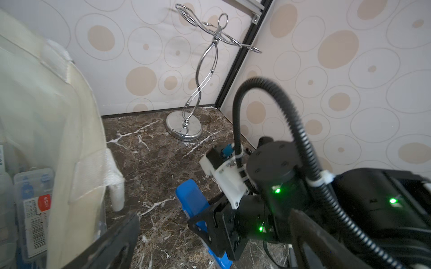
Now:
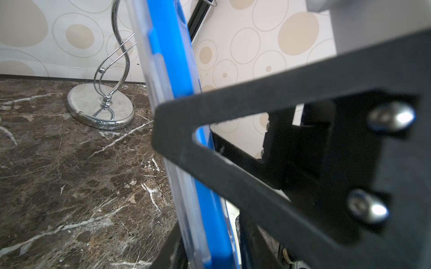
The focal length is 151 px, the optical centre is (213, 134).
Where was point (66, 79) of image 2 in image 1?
[162, 110]
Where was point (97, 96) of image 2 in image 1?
[181, 119]
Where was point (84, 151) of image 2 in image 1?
[178, 155]
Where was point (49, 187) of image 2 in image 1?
[166, 174]
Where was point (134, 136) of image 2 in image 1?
[203, 145]
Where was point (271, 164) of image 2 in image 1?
moved
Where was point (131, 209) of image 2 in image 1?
[208, 193]
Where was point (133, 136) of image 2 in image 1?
[203, 145]
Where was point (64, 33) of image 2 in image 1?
[163, 83]
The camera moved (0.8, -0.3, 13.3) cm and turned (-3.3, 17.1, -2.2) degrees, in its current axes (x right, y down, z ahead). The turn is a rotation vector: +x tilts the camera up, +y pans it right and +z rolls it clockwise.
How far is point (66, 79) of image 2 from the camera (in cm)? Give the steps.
In image 1: (162, 110)
Lens distortion: small
Corrected for the turn = (162, 110) rotated by (3.3, -17.1, 2.2) degrees = (105, 93)
Disparity in x = 105 - 66 = 39 px
Pixels from centre = 105 - 213 = -108 px
Depth = (focal length × move right - pixels from centre × move ahead) / disparity = (151 × 0.8 - (-108) × 13.3) / 39 = (120.8 - (-1436.4)) / 39 = 1557.2 / 39 = 39.9 cm
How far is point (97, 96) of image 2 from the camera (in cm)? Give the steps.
In image 1: (181, 119)
Lens distortion: small
Corrected for the turn = (181, 119) rotated by (3.3, -17.1, 2.2) degrees = (129, 105)
Disparity in x = 129 - 97 = 32 px
Pixels from centre = 129 - 213 = -84 px
Depth = (focal length × move right - pixels from centre × move ahead) / disparity = (151 × 0.8 - (-84) × 13.3) / 32 = (120.8 - (-1117.2)) / 32 = 1238 / 32 = 38.7 cm
